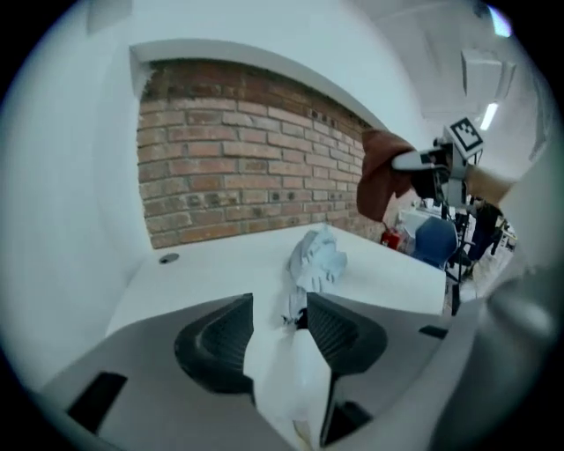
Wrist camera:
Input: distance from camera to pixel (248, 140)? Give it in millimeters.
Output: I'd say 452 millimeters.
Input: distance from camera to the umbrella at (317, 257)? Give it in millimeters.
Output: I'd say 253 millimeters.
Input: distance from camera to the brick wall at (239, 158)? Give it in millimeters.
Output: I'd say 457 millimeters.
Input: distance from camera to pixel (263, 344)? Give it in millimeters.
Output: I'd say 153 millimeters.
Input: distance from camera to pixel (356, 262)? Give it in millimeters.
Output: I'd say 356 millimeters.
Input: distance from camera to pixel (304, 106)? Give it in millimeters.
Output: I'd say 511 millimeters.
